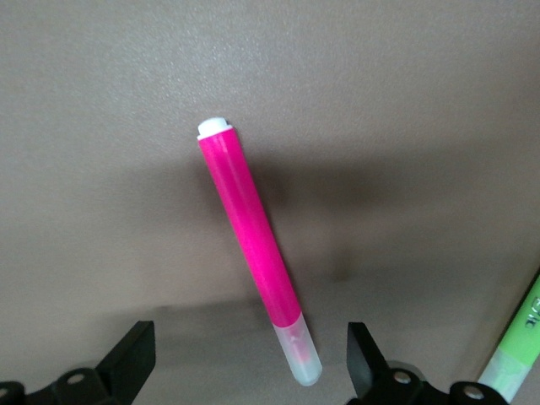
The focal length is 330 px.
Prompt: left/right distance from the fingertips to the magenta-pink marker at [256, 253]
Response: 0.3 centimeters right

